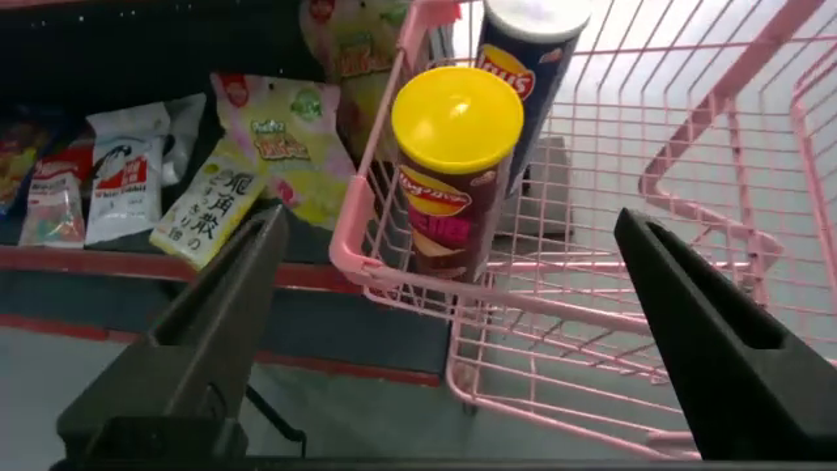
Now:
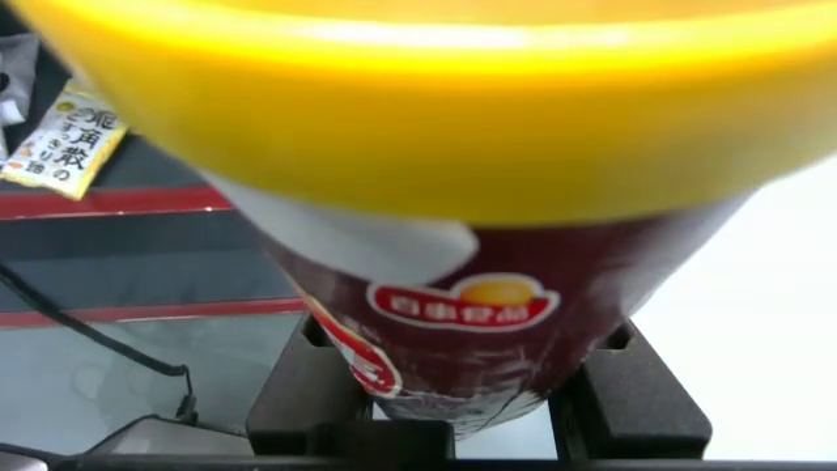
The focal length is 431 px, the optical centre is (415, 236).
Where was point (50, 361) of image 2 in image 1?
hidden
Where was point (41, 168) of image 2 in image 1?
[179, 234]
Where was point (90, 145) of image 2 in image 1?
[223, 212]
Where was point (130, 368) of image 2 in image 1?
[257, 415]
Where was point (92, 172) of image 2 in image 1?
[219, 241]
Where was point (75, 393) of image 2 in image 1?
hidden
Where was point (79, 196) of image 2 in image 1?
[204, 268]
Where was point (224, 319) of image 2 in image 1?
[348, 379]
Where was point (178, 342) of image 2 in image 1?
[304, 394]
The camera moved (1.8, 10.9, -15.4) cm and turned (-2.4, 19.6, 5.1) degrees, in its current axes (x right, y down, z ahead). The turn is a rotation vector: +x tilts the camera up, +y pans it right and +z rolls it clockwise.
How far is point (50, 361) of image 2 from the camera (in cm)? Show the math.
Same point in image 1: hidden, so can't triangulate
Depth ≈ 95.9 cm
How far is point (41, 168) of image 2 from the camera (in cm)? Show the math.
Same point in image 1: (179, 234)
Lens distortion: small
Without the rotation = (179, 234) rotated by (2.4, -19.6, -5.1) degrees = (-68, 248)
Parallax in x = -68 - 41 = -109 px
Pixels from centre = -68 - 415 = -483 px
Depth = (focal length · move right - pixels from centre · move ahead) / parallax = (431 · 1.8 - (-483) · (-15.4)) / (-109) = (775.8 - 7438.2) / (-109) = -6662.4 / (-109) = 61.1 cm
